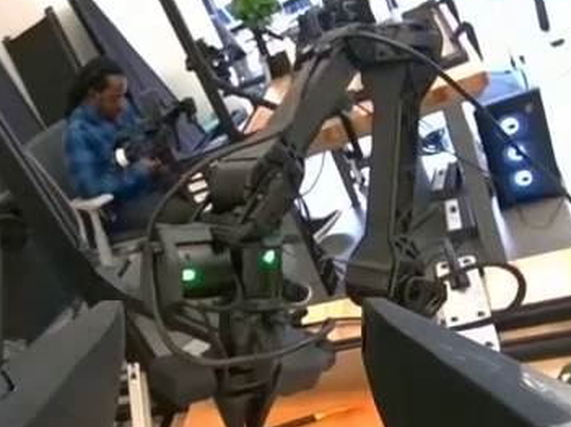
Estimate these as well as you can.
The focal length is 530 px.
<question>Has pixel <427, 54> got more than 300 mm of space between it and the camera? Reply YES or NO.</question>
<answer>YES</answer>
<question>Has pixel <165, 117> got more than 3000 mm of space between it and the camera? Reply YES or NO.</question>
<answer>NO</answer>
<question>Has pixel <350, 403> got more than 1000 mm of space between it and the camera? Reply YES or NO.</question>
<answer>NO</answer>
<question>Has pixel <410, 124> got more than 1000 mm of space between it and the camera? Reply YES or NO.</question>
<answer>NO</answer>
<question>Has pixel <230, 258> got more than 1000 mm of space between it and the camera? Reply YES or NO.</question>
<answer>NO</answer>
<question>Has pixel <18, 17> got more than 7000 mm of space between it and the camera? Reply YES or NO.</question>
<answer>NO</answer>
